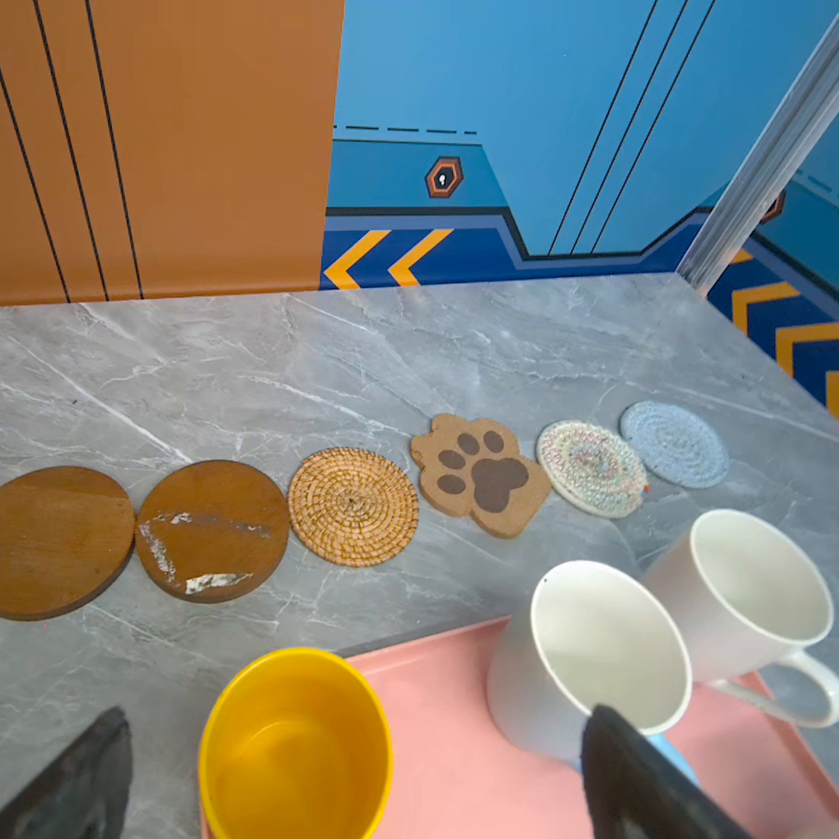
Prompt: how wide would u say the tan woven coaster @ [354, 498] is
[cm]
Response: Somewhere near 10.4 cm.

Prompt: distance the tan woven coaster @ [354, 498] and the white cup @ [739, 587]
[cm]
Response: My estimate is 27.2 cm.

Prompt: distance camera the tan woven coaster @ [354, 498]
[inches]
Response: Roughly 16.4 in from the viewpoint.

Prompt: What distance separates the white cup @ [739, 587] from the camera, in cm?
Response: 34.0 cm or so.

